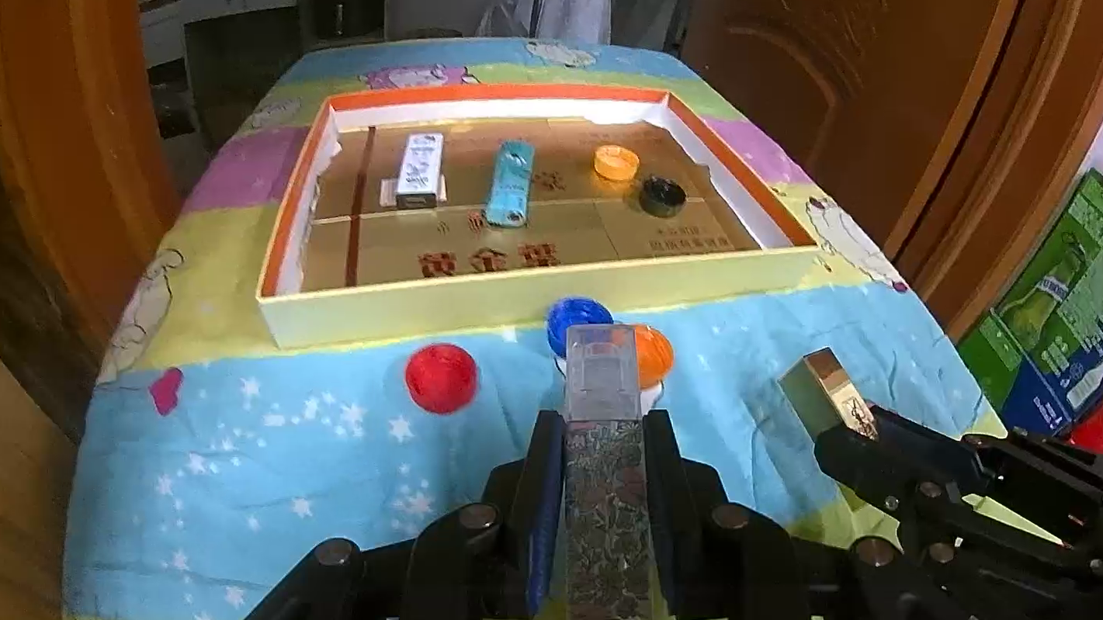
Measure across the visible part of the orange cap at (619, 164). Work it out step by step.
Actual size ≈ 3.2 cm
Opposite edges: (592, 159), (638, 168)
Size in pixels = √((638 − 592)² + (168 − 159)²) = 47 px
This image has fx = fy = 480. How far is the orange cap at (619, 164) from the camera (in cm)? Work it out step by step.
Distance from the camera = focal length × actual size / size in pixels = 480 × 3.2 / 47 = 32.7 cm
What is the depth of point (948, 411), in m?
0.234
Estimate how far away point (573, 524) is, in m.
0.103
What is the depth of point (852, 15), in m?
0.584
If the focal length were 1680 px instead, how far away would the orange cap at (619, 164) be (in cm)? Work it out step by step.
Distance from the camera = focal length × actual size / size in pixels = 1680 × 3.2 / 47 = 114.4 cm
